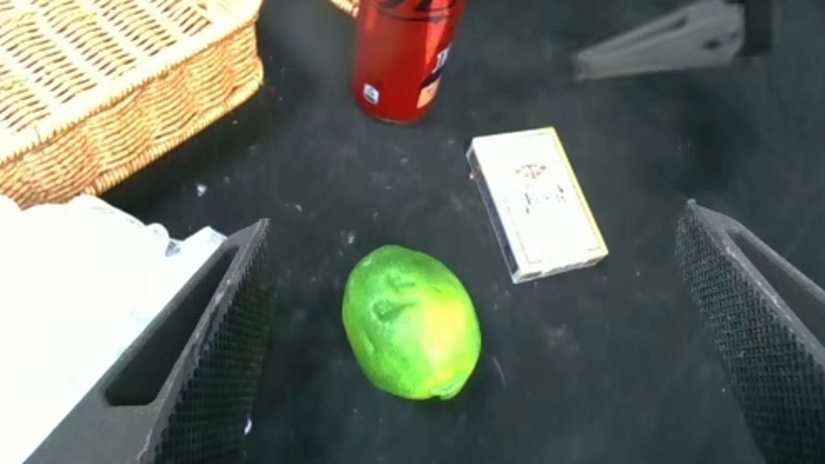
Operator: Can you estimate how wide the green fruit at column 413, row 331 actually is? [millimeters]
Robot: Approx. 65 mm
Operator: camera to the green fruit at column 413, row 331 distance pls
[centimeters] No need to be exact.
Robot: Approx. 25 cm
